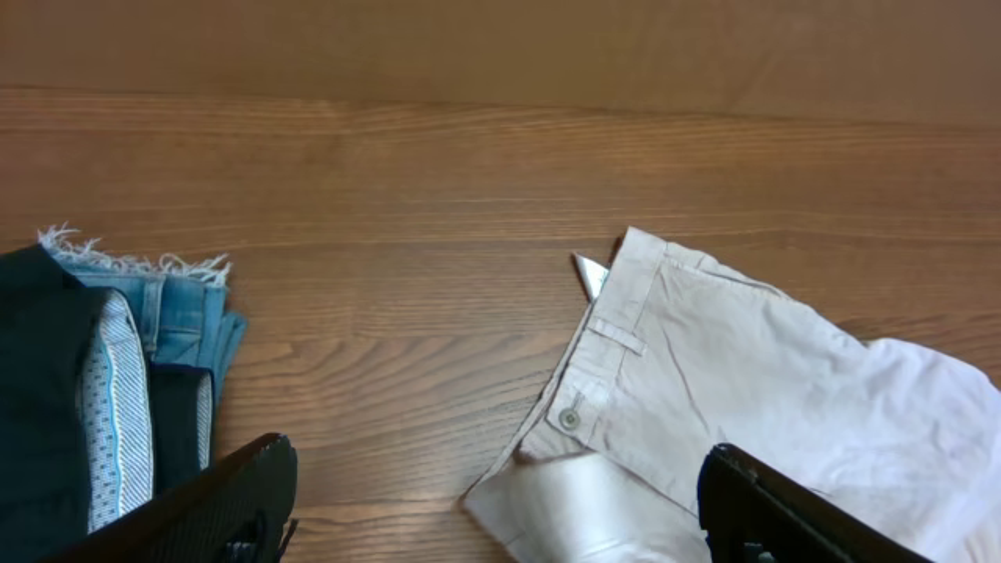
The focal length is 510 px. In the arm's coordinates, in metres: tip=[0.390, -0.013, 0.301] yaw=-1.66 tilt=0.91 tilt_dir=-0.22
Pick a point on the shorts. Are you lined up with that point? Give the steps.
Shorts: pixel (735, 376)
Where the gripper would land, going straight down: (428, 508)
Error right in the picture ≈ 0.266 m
Error up in the picture ≈ 0.111 m
Picture right, in the arm's axes = (cos(yaw), sin(yaw)) = (cos(-1.66), sin(-1.66)) = (-0.089, -0.996)
Picture up, in the arm's axes = (-sin(yaw), cos(yaw)) = (0.996, -0.089)
Move = error right × picture right + error up × picture up = 0.266 × (-0.089, -0.996) + 0.111 × (0.996, -0.089) = (0.087, -0.275) m
Target = tip + move = (0.390, -0.013) + (0.087, -0.275) = (0.477, -0.288) m
Length of the move = √(0.087² + (-0.275)²) = 0.288 m
Lined up (within 0.02 m)? 0.288 ≥ 0.02, so no
